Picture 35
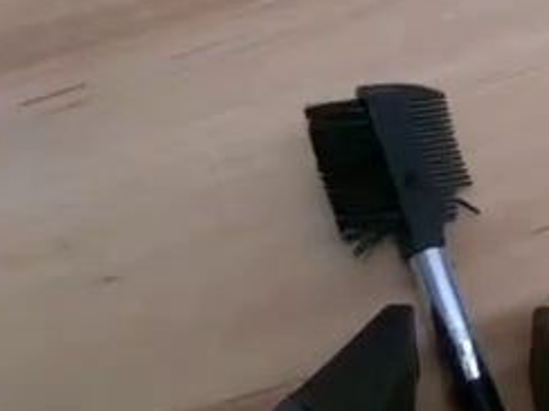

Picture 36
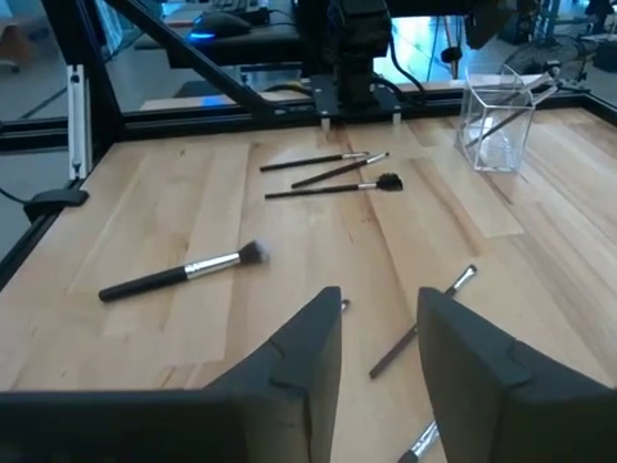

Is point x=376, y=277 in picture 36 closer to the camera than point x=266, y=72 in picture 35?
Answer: No.
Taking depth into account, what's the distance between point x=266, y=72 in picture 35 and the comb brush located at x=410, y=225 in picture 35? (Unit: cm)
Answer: 3.6
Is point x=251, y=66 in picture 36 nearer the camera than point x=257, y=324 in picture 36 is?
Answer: No.
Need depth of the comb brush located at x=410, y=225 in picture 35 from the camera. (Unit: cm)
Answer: 10.5
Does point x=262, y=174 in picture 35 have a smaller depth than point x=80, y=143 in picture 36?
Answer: Yes.
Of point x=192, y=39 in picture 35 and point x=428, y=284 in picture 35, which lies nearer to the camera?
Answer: point x=428, y=284 in picture 35
